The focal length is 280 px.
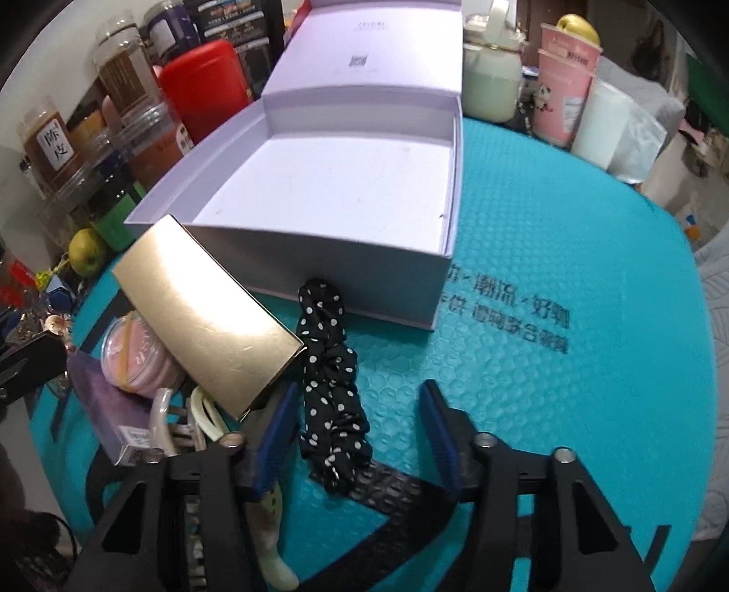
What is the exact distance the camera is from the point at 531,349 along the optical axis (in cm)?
13.6

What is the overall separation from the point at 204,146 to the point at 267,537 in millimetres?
295

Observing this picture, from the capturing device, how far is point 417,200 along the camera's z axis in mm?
199

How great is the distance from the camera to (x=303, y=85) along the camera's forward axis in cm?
23.0

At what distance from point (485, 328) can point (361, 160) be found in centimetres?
18.6

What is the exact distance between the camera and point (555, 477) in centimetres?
5.5

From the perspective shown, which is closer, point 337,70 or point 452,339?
point 452,339

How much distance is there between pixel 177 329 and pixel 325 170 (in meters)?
0.19

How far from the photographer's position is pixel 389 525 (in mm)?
101

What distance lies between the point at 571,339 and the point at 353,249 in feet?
0.46

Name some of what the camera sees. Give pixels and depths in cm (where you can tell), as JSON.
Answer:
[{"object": "black polka-dot scrunchie", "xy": [328, 378], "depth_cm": 11.7}, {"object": "white roll", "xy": [602, 123]}, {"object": "purple box", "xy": [110, 410]}, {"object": "gold box", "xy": [205, 314], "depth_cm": 10.8}, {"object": "pale green bottle", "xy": [492, 82]}, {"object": "pink puff case", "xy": [132, 355], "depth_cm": 11.9}]

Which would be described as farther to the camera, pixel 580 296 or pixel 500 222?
pixel 500 222

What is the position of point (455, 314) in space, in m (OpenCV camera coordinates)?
(0.055, 0.002, 0.152)

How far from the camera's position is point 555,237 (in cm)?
17.3

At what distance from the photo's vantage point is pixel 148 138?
0.608 ft

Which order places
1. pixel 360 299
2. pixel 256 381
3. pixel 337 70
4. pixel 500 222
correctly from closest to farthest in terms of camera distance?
pixel 256 381 < pixel 360 299 < pixel 500 222 < pixel 337 70

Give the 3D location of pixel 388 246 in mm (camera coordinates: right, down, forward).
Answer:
(11, -25, 105)

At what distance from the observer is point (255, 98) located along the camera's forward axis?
300mm
